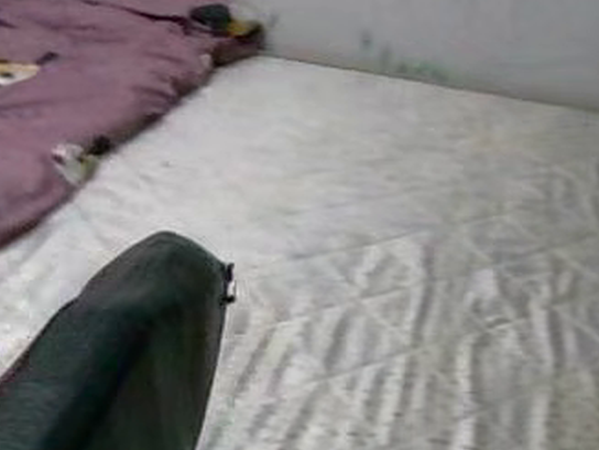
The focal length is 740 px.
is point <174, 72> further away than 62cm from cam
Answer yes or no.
yes

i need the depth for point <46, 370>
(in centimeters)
6.8cm

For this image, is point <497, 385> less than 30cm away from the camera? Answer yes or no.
no

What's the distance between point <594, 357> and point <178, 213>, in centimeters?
48.7cm

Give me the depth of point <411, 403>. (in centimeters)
62.6cm

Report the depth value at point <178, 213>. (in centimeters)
88.7cm

